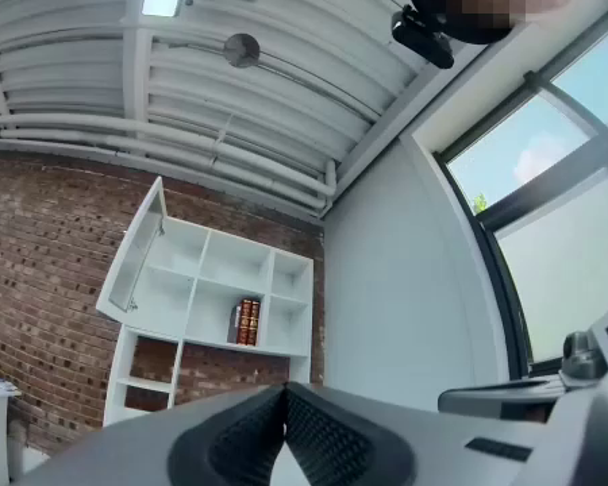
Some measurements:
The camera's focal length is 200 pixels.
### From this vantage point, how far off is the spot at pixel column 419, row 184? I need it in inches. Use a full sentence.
The z-distance from the camera to the spot at pixel column 419, row 184 is 48.0 in.

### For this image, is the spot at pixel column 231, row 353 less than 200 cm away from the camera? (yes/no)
yes

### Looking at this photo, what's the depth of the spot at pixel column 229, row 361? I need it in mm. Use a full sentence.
Seen from the camera, the spot at pixel column 229, row 361 lies at a depth of 1064 mm.

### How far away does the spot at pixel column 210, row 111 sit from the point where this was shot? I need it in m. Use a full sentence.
The depth of the spot at pixel column 210, row 111 is 1.520 m.

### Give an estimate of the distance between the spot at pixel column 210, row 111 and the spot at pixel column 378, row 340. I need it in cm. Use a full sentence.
The 3D distance between the spot at pixel column 210, row 111 and the spot at pixel column 378, row 340 comes to 212.9 cm.

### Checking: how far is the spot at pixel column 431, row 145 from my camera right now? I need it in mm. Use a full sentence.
In camera coordinates, the spot at pixel column 431, row 145 has a depth of 1422 mm.

